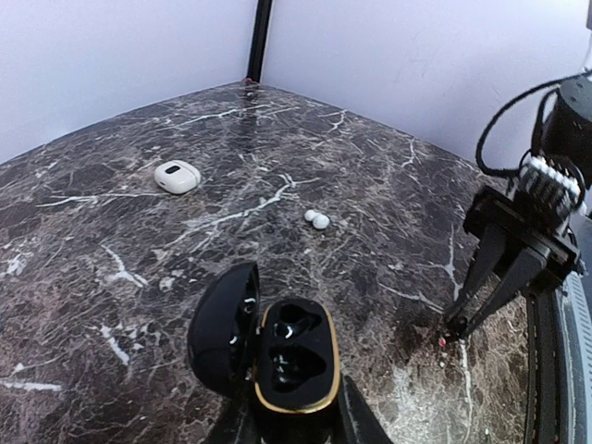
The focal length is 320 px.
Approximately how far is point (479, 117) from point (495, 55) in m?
0.152

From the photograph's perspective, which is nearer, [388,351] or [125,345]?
[125,345]

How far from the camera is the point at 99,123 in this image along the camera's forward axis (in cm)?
47.6

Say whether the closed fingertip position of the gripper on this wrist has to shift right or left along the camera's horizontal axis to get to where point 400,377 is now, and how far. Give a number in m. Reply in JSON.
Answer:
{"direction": "right", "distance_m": 0.083}

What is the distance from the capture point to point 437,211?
1.366 ft

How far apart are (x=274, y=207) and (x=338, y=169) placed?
0.485 feet

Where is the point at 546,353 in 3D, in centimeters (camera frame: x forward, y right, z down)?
(23.7, 27.2, 13.7)

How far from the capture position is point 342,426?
6.5cm

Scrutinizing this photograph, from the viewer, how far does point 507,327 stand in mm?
263

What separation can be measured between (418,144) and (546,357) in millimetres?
498

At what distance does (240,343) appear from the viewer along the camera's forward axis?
0.263ft

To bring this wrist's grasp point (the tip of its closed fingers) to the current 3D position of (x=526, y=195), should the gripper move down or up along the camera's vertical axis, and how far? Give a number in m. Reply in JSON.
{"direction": "up", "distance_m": 0.070}

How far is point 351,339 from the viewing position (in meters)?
0.237

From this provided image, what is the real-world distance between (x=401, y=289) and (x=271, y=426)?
248 millimetres

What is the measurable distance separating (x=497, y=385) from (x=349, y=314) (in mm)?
153

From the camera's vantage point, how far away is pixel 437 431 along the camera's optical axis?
0.584 feet

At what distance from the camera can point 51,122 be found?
0.414 meters

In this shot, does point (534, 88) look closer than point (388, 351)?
No

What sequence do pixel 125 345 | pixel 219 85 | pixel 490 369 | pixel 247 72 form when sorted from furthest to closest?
1. pixel 247 72
2. pixel 219 85
3. pixel 490 369
4. pixel 125 345

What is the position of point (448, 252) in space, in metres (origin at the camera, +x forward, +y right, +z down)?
(0.346, 0.191, 0.035)

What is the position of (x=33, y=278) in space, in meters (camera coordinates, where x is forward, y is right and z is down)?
(0.218, -0.228, 0.050)

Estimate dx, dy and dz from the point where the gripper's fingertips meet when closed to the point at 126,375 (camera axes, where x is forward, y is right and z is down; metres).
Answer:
(0.088, -0.113, 0.050)

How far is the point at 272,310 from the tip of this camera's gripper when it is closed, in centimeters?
2.8

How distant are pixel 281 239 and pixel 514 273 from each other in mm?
216

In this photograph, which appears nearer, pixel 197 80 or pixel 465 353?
pixel 465 353

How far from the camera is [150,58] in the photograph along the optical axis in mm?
540

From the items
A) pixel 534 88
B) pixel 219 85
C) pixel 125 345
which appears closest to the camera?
pixel 125 345
